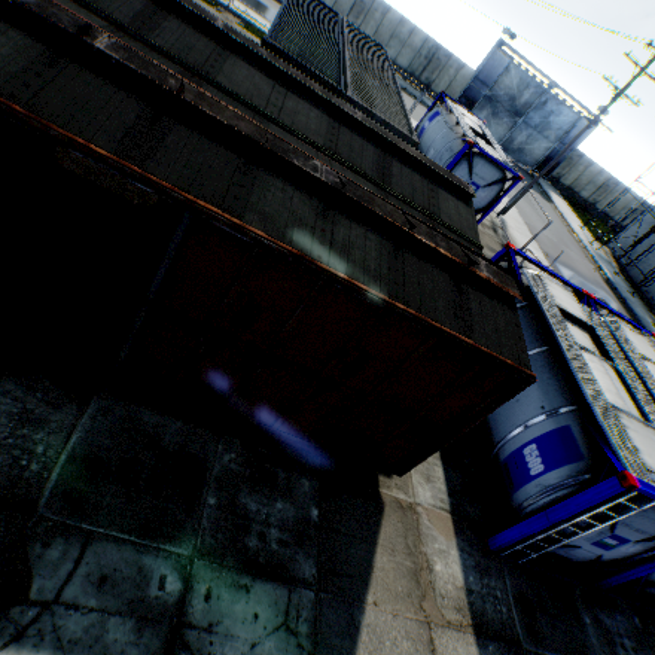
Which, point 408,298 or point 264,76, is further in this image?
point 264,76

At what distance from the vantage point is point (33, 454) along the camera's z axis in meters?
5.81

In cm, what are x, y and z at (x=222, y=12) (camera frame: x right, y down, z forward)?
(-537, -1597, 2408)

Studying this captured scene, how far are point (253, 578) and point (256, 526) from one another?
0.71 m

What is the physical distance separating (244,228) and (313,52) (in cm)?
1250

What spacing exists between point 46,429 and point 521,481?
8.09 m

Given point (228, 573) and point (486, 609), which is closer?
point (228, 573)

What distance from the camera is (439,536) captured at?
8733 mm

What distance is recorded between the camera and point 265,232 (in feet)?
17.5

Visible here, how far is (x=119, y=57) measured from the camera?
17.8ft

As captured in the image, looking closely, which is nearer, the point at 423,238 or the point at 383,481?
the point at 423,238

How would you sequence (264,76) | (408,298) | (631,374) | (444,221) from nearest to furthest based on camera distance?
(408,298) < (264,76) < (444,221) < (631,374)

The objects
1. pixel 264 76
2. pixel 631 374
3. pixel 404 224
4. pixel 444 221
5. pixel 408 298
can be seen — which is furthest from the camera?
pixel 631 374

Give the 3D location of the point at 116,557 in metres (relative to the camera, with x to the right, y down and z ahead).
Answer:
(-2.54, 2.76, 5.60)

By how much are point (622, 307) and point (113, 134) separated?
1240 inches

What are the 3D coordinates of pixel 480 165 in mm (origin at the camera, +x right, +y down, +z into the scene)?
(6272, -6698, 20081)

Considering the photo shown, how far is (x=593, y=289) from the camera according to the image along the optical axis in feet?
92.6

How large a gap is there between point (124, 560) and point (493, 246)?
20.6 m

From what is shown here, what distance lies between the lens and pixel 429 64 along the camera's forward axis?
127 feet

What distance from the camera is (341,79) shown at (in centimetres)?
1436

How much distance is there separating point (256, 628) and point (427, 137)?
2252 centimetres

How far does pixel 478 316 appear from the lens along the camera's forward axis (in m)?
6.86

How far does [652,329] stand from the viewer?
28.8m
